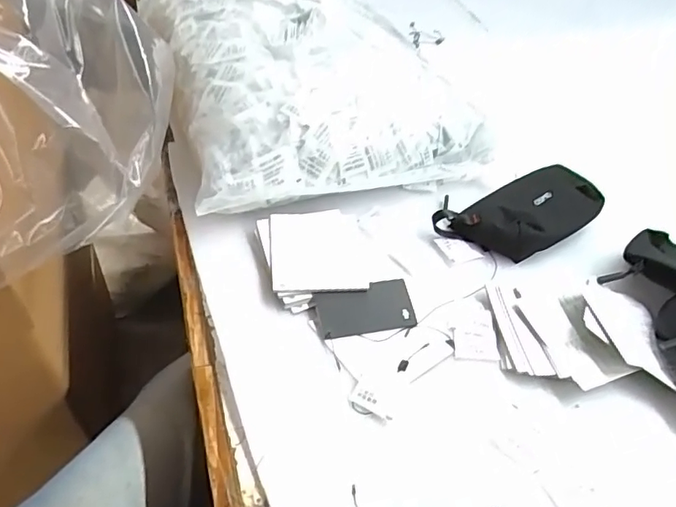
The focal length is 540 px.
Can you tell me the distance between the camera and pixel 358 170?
0.599m

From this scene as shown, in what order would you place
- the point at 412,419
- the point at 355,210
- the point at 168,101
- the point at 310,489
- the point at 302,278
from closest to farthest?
1. the point at 310,489
2. the point at 412,419
3. the point at 302,278
4. the point at 355,210
5. the point at 168,101

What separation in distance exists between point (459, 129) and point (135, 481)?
0.505 m

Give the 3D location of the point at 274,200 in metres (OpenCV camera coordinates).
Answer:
(-0.068, -0.056, 0.572)

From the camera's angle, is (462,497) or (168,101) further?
(168,101)

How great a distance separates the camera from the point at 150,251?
4.074ft

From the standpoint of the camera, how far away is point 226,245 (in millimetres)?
555

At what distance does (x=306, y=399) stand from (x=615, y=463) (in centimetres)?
25.4

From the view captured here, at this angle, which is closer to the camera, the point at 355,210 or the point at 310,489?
the point at 310,489

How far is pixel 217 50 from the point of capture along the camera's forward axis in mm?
668

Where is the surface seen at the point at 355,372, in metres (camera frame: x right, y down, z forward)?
(0.016, 0.104, 0.469)

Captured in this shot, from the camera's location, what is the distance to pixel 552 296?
0.532 metres

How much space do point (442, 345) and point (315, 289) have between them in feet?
0.424

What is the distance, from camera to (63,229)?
46.3 centimetres

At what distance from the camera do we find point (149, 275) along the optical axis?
4.182 ft

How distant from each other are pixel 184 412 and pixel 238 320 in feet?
0.363

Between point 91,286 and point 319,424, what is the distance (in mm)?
969

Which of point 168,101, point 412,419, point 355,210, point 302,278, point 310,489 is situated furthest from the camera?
point 168,101

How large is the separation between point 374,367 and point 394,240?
0.572 feet

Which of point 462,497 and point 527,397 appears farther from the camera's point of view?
point 527,397

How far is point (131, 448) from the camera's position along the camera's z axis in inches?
18.84

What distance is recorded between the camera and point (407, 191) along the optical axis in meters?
0.633

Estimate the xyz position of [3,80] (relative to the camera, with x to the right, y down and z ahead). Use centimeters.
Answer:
(-28.0, -14.4, 45.0)
